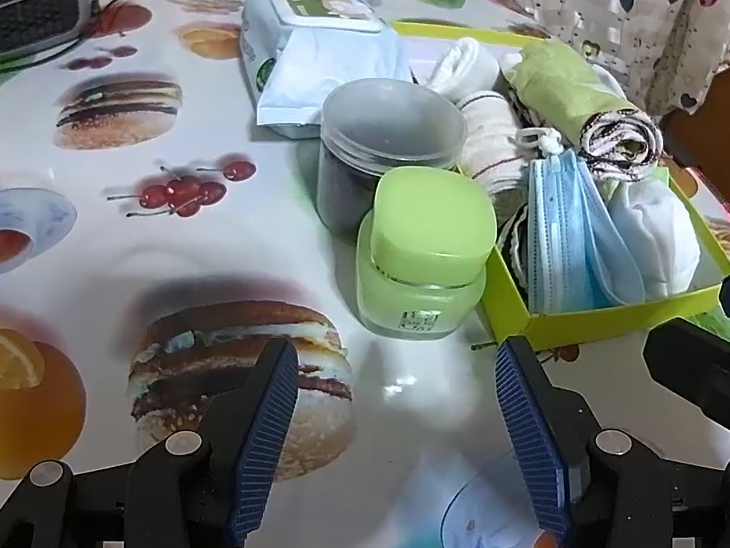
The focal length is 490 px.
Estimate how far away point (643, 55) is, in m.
0.841
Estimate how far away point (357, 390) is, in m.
0.190
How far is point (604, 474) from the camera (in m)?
0.070
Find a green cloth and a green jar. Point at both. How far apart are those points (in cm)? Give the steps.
Green cloth: at (554, 83), depth ~ 23.6 cm
Green jar: at (427, 232), depth ~ 17.5 cm
Difference in the image plane ~ 10.4 cm
Depth difference = 23.6 - 17.5 = 6.1 cm
Total distance = sqrt(difference in the image plane**2 + depth difference**2) = sqrt(10.4**2 + 6.1**2) = 12.1 cm
